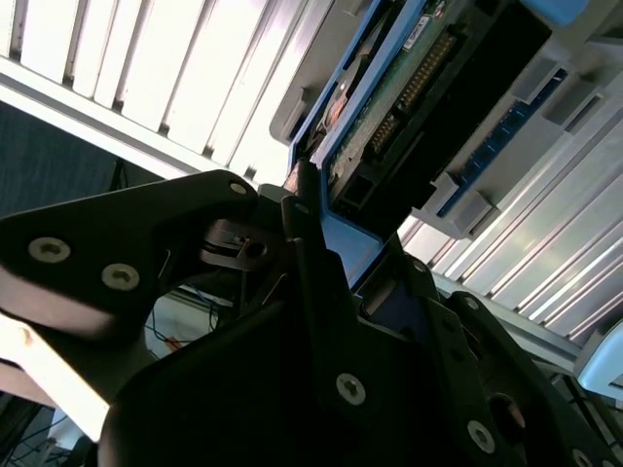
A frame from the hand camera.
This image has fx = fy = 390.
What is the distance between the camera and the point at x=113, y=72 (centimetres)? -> 29.9
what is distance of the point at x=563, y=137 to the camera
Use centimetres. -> 31.4
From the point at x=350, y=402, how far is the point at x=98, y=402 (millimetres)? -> 40
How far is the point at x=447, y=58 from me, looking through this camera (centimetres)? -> 10.6
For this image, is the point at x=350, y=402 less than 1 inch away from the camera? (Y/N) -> N.
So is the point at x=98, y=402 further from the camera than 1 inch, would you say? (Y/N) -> Y.
